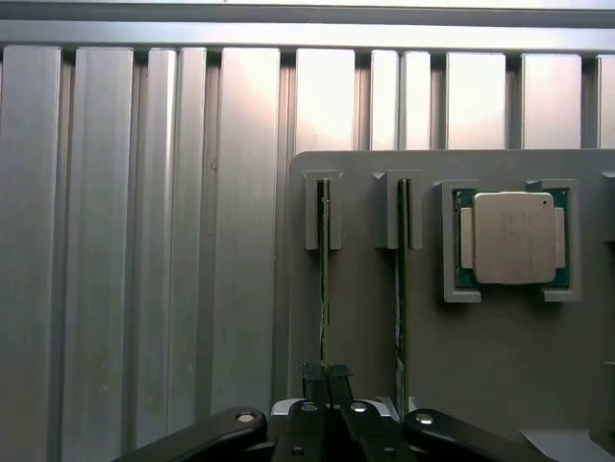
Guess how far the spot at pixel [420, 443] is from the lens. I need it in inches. It's 3.4 in away.
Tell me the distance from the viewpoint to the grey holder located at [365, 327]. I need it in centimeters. Looks like 18.9 cm.
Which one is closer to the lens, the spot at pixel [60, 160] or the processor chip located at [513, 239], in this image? The closer one is the processor chip located at [513, 239].
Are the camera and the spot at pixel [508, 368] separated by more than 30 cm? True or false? False.
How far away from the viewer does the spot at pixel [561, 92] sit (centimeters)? It's 19.8 cm away.
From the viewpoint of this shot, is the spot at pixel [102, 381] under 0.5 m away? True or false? True.
